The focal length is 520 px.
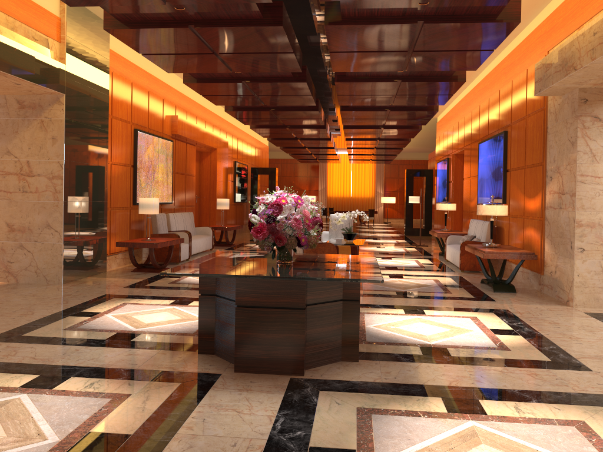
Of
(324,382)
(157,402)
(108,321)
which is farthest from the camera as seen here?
(108,321)

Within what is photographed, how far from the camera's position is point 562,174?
691 cm

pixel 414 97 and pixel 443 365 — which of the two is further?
pixel 414 97

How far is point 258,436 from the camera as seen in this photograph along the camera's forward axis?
2.83m

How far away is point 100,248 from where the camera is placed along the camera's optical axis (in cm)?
863

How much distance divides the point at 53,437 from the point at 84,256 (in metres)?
5.74

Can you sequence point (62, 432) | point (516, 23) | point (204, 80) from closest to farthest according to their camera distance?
point (62, 432) < point (516, 23) < point (204, 80)

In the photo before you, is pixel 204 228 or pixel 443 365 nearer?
pixel 443 365

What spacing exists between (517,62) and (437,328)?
5668 mm

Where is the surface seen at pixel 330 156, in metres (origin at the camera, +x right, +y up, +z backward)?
(1.32, 2.23, -24.08)

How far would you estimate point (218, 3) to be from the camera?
561 centimetres

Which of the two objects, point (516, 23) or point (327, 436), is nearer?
point (327, 436)

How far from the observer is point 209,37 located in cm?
648

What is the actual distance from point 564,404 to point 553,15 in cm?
588

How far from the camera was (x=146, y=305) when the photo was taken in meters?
6.20

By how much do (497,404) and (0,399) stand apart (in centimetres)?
315

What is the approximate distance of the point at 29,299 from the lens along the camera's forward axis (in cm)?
639

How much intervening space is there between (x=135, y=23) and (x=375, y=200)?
84.2 ft

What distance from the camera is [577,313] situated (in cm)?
616

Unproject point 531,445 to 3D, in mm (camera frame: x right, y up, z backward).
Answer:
(1225, -1280, -2780)

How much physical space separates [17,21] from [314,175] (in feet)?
83.0

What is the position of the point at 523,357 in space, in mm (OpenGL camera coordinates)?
(1857, -1274, -4359)

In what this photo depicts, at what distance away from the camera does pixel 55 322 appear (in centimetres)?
526
